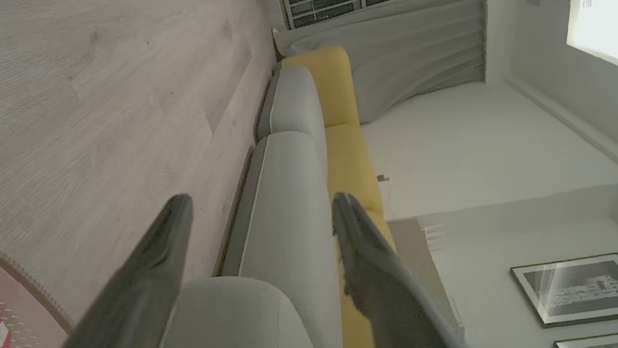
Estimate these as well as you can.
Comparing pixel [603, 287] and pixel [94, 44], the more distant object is pixel [603, 287].
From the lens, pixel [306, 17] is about 3.59 m away.
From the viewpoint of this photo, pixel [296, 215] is 1.27 m away.
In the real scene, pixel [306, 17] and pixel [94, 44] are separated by 3.17 m, point to point.
